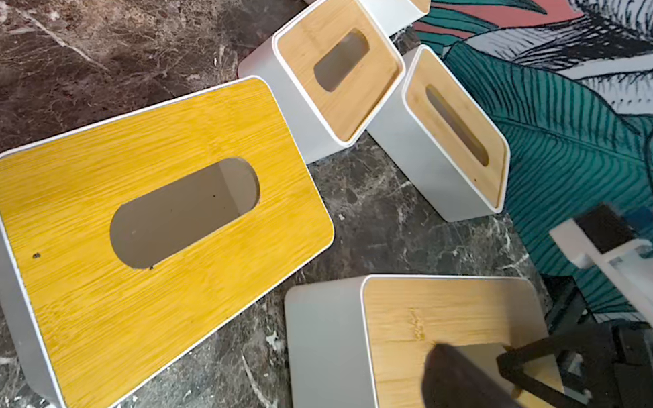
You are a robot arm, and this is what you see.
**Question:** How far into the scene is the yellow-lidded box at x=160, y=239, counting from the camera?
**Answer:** 243 mm

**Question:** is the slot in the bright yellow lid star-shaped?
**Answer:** no, it's a rounded oblong

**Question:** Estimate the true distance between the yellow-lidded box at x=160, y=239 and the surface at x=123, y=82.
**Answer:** 171 mm

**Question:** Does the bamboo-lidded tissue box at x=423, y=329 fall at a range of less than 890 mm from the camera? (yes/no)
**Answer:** Yes

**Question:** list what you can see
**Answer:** several pale boxes with slotted wood-look lids, leaf-patterned material, black gripper parts, a white bracket-like part

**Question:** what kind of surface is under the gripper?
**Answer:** dark marble-look surface with pale veins

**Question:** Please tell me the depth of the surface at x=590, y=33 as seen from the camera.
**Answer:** 672 mm

